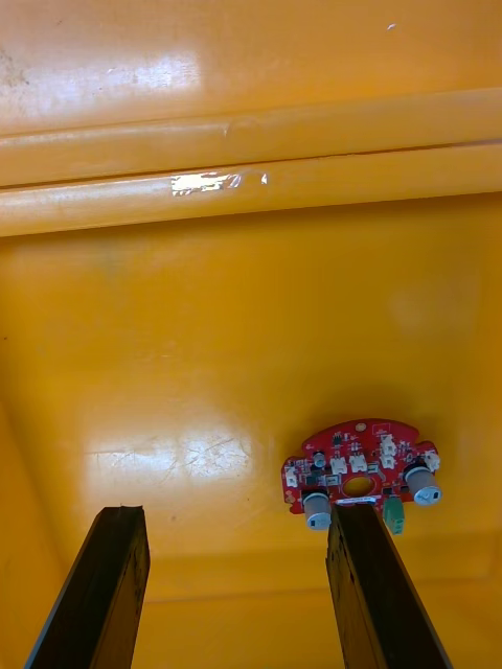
3D dist the point at (48, 568) to the point at (228, 349) ... 20 cm
the point at (48, 568) or the point at (435, 212) farther away ... The point at (48, 568)
distance camera to the point at (395, 25) ... 17 cm
the point at (33, 119) vs the point at (383, 393) nearer ... The point at (33, 119)
the point at (185, 102) camera depth ... 18 cm
line length the point at (33, 119) to the point at (383, 393) ... 22 cm
